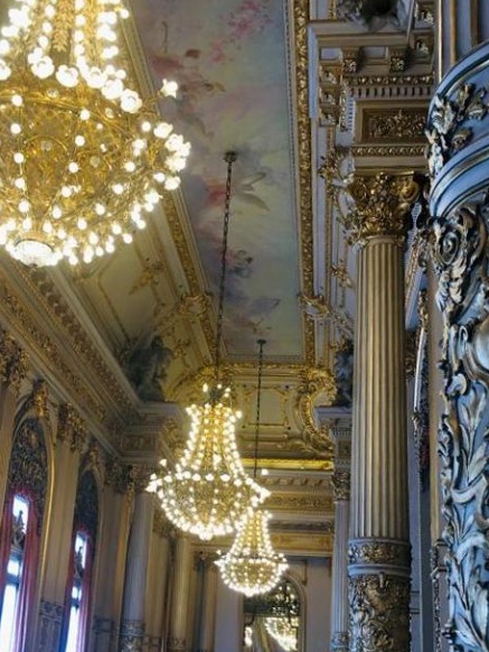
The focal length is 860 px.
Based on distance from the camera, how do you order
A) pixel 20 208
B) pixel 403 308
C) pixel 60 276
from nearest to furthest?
pixel 20 208
pixel 403 308
pixel 60 276

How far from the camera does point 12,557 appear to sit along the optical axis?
11.1 m

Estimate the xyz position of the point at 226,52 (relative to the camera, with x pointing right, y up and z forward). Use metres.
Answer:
(-0.20, 3.04, 9.87)

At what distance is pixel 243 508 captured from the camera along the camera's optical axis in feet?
32.9

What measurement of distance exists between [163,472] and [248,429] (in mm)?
4938

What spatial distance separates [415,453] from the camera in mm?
9102

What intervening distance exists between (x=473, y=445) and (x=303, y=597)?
2113 centimetres

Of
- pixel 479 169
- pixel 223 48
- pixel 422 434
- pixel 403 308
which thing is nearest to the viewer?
pixel 479 169

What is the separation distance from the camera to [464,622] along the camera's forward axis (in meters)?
1.41

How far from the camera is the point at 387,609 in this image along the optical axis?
573 centimetres

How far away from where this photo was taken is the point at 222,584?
22.1m

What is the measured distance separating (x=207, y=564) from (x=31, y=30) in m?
18.1

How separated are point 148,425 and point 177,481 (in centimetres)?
677

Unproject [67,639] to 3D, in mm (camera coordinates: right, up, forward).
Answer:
(-2745, -4855, 13056)

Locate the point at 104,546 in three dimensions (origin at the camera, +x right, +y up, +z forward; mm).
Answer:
(-2530, -3976, 15343)

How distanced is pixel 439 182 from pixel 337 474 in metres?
13.4

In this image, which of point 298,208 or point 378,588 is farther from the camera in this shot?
point 298,208

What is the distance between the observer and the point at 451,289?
1.64 meters

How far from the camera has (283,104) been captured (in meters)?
10.7

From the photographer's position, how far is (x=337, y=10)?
22.8 feet

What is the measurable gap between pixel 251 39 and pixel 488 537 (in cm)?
897

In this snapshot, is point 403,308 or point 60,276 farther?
point 60,276

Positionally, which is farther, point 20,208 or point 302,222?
point 302,222
